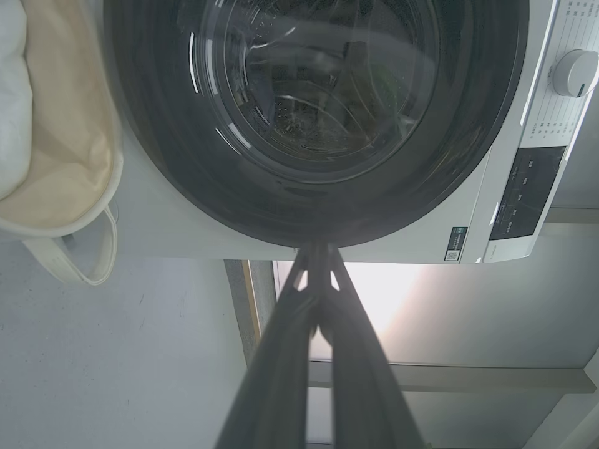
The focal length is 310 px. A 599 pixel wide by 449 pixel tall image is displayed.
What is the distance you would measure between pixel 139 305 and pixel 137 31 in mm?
704

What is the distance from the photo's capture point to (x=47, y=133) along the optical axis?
0.43 metres

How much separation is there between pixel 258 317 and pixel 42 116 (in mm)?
1420

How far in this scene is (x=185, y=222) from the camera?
21.22 inches

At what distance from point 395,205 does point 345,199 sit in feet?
0.24

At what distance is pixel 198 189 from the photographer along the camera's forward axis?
46.6cm

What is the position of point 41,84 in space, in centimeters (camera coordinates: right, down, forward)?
(-33.7, -18.3, 40.9)

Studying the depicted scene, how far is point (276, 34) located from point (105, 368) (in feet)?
2.59

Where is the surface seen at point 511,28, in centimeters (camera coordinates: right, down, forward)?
(23.2, -21.6, 30.4)

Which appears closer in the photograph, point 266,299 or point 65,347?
point 65,347

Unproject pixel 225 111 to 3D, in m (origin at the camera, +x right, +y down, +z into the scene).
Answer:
(-0.106, -0.162, 0.446)

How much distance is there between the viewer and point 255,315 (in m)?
1.68

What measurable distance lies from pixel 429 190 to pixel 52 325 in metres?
0.70

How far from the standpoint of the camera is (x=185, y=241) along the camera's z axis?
0.56m

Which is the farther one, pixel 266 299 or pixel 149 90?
pixel 266 299

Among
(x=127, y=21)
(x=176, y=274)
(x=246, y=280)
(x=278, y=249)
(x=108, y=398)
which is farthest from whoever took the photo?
(x=246, y=280)

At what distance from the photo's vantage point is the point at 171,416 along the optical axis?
1028mm

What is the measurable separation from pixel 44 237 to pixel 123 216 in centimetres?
23.3

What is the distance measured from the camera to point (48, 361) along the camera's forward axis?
23.08 inches

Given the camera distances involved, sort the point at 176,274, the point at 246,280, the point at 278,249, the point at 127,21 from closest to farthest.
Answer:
1. the point at 127,21
2. the point at 278,249
3. the point at 176,274
4. the point at 246,280

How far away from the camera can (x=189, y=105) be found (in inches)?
16.52

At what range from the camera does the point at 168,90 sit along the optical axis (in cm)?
39.8
